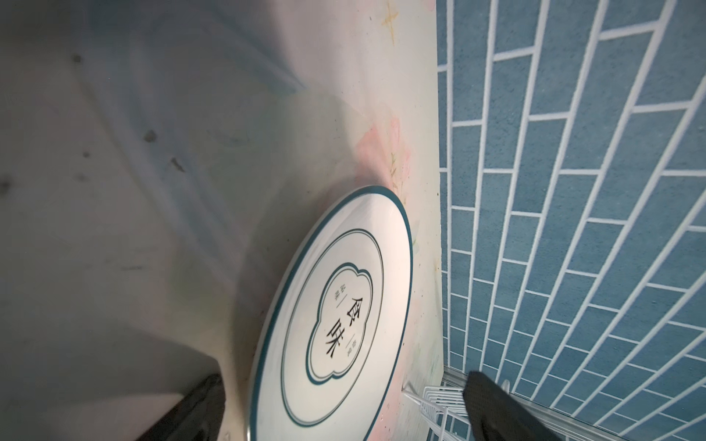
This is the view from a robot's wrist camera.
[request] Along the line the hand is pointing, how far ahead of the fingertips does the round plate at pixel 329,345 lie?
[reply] 2.0 inches.
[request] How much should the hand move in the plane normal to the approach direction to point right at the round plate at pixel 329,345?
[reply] Left: 0.3 inches, down: 1.5 inches.
